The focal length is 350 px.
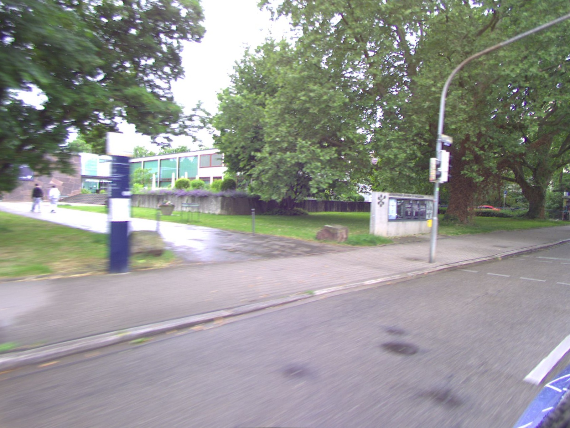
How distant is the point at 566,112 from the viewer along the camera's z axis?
55.9 ft

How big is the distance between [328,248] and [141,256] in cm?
576

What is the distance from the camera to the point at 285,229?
16.3m

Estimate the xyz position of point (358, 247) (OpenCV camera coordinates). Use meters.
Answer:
(2.47, 1.08, 11.97)

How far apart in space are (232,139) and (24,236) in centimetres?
1370

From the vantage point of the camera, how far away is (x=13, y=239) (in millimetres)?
8996

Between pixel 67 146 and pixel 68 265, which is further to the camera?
pixel 67 146

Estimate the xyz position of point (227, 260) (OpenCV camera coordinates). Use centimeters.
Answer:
(-140, 107, 849)

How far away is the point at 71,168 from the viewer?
10.8 m

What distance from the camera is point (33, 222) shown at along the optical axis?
13815 mm

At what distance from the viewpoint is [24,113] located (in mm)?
9759

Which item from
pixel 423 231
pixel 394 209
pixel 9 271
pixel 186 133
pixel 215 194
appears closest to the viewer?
pixel 9 271

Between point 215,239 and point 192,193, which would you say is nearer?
point 215,239

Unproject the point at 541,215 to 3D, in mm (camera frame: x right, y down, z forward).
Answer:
(24178, 165, 34211)

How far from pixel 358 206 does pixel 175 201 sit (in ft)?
75.0

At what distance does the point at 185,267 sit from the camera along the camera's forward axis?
290 inches

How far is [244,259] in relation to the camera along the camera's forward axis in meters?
8.83

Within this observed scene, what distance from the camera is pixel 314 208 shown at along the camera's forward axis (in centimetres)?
3681

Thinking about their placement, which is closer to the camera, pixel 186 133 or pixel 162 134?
pixel 186 133

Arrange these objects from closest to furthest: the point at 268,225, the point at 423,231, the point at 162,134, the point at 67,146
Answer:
the point at 67,146 < the point at 162,134 < the point at 423,231 < the point at 268,225

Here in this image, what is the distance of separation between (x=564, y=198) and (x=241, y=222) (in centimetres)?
4808

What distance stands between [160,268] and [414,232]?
12416mm

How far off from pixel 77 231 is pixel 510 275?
12.5m
